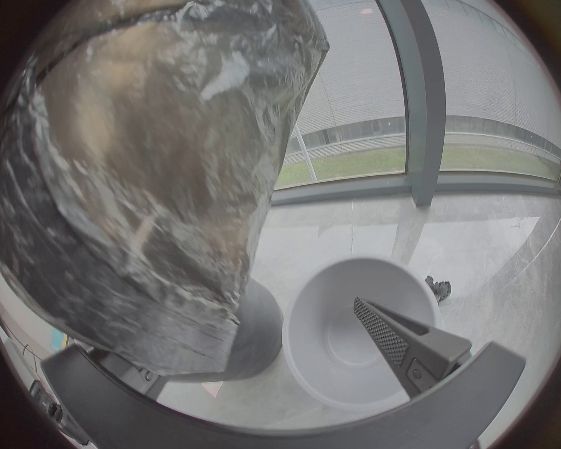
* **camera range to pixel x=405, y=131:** 0.401 m.
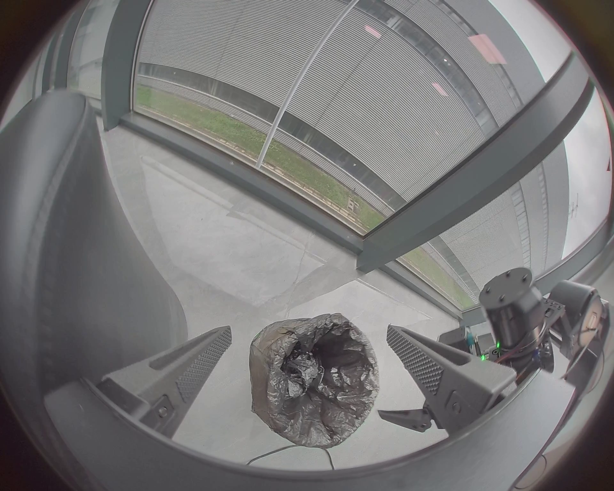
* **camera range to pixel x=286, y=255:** 0.584 m.
